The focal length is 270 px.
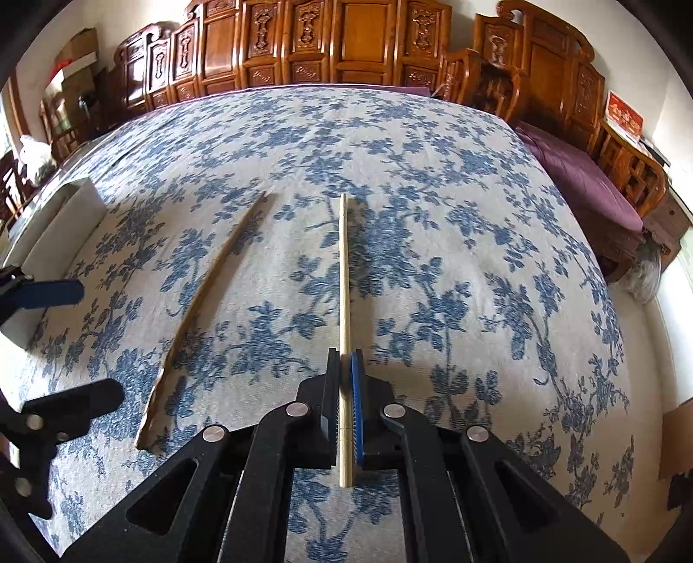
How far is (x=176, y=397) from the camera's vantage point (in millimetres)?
114

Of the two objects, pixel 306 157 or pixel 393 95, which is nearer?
pixel 306 157

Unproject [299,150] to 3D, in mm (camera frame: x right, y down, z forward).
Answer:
(-49, -151, 253)

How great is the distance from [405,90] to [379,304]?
39.71 inches

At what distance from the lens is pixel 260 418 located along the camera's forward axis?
0.112 m

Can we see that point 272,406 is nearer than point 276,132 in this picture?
Yes

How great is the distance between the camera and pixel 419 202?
201 millimetres

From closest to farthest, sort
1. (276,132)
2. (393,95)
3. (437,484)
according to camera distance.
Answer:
1. (437,484)
2. (276,132)
3. (393,95)

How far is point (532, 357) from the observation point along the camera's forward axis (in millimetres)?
128

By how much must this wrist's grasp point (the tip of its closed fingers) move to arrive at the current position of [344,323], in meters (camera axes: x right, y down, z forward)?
(-0.001, -0.021, 0.007)

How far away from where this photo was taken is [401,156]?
246 mm

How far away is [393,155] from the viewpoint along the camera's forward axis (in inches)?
9.74

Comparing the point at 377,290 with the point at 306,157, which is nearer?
the point at 377,290

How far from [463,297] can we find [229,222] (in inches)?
6.86

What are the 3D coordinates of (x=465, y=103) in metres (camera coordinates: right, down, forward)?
(0.279, -0.438, 0.457)

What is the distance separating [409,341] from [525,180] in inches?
10.38

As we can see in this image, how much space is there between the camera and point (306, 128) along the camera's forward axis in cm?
28.9

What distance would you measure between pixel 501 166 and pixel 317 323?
0.288m

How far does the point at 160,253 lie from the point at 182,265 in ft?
0.104

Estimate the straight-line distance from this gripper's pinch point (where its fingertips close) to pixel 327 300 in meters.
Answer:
0.040

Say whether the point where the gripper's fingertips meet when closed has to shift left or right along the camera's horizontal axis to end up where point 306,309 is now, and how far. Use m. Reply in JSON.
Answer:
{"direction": "left", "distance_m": 0.022}

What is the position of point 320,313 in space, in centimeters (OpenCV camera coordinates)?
(-1.3, 1.2, 14.5)

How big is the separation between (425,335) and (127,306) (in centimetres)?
20.0

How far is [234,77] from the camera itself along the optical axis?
34.68 inches

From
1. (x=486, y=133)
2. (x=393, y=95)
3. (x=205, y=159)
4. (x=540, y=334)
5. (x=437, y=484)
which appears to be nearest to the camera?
(x=437, y=484)

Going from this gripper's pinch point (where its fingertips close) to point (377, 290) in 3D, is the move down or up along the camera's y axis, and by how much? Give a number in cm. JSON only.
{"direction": "up", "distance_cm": 3.8}

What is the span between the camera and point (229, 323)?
0.140m
